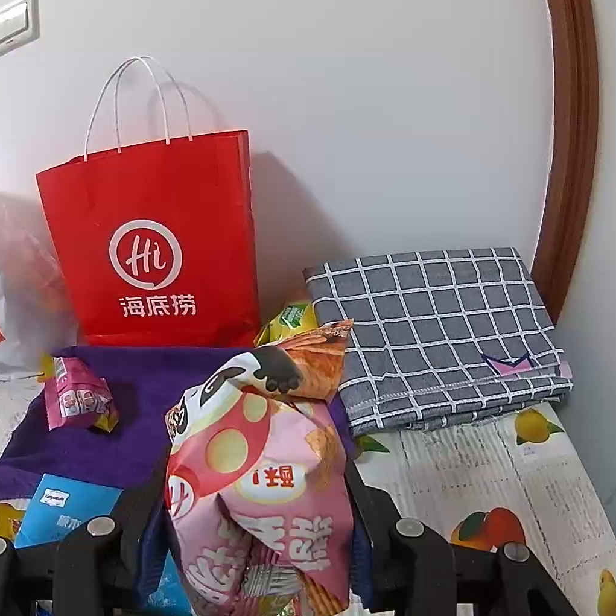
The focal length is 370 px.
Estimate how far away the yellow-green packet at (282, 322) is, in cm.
45.4
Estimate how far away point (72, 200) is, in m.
0.338
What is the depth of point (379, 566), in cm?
6.6
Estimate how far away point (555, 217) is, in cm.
39.8
